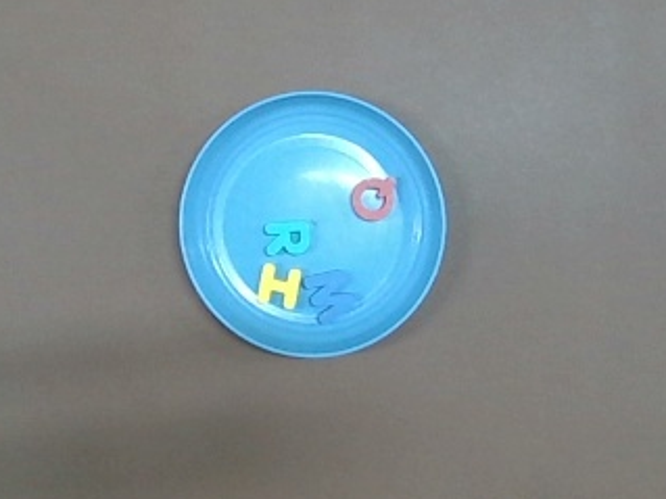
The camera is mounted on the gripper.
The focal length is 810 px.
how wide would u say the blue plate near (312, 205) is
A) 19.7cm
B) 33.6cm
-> A) 19.7cm
